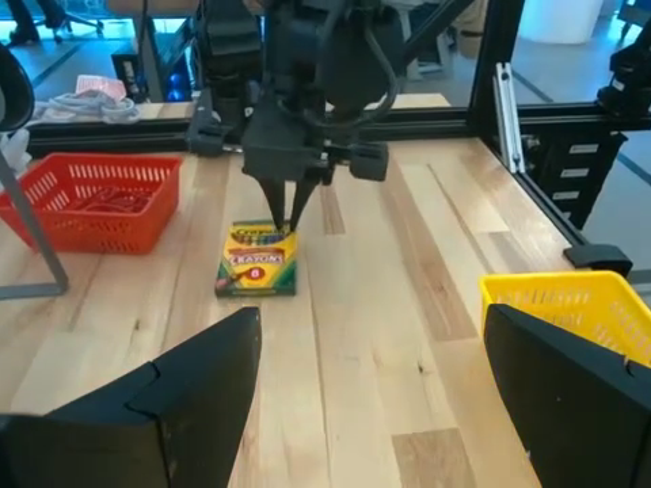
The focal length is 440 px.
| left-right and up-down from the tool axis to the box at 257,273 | left 8.7 centimetres, then down 10.5 centimetres |
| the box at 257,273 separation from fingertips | 30.8 centimetres |
